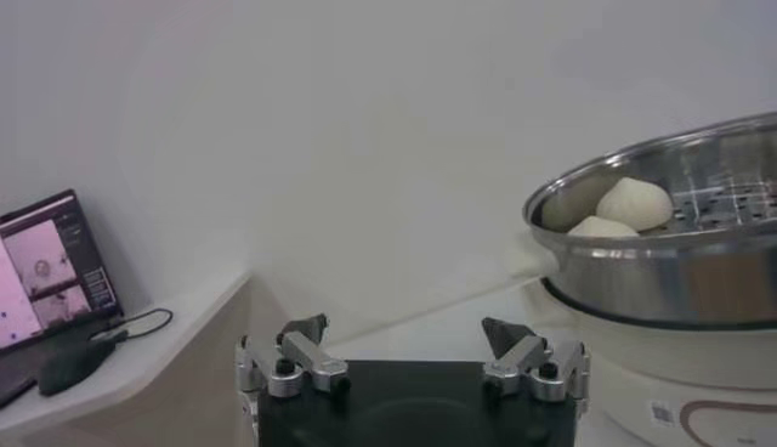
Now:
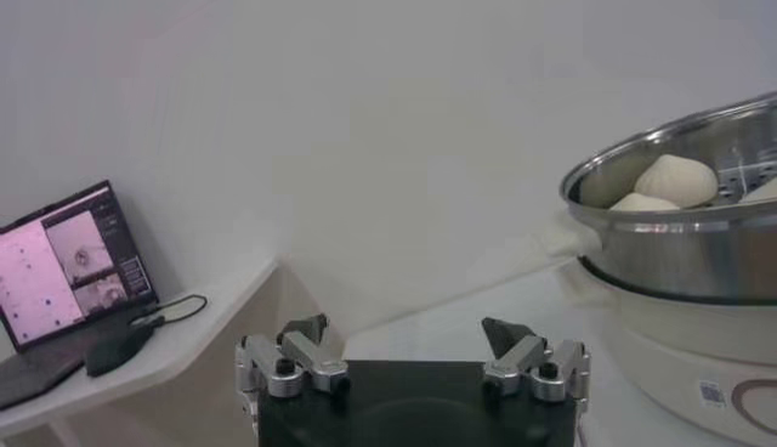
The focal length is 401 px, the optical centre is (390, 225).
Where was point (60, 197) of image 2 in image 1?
[20, 205]
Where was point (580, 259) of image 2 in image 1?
[542, 280]
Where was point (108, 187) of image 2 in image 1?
[73, 196]
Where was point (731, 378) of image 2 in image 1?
[679, 399]
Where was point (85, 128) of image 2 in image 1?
[50, 135]
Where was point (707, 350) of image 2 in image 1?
[656, 371]
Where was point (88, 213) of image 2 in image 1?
[50, 222]
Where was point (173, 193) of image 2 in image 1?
[141, 204]
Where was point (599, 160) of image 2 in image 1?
[561, 183]
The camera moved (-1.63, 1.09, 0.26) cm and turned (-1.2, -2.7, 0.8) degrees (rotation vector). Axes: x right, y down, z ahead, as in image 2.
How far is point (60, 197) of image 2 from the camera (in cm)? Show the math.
Same point in image 1: (20, 205)
Lens distortion: small
With the camera's turn undone = (20, 205) rotated by (1.2, 2.7, -0.8) degrees = (53, 202)
Disparity in x = 53 - 60 = -7 px, too small to triangulate
Estimated depth ~ 79.8 cm
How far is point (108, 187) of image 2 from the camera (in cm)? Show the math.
Same point in image 1: (73, 196)
Lens distortion: small
With the camera's turn undone = (73, 196) rotated by (1.2, 2.7, -0.8) degrees = (102, 193)
Disparity in x = 102 - 108 = -6 px, too small to triangulate
Estimated depth ~ 75.6 cm
